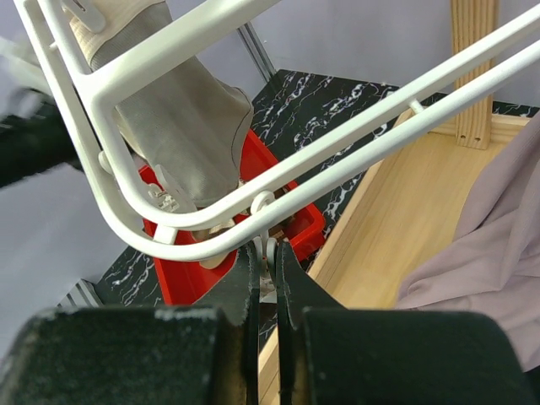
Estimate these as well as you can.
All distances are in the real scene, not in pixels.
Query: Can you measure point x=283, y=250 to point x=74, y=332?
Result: 9.9 centimetres
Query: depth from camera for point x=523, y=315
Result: 34.8 centimetres
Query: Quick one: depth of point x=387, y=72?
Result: 68.3 centimetres
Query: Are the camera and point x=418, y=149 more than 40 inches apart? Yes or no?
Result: No
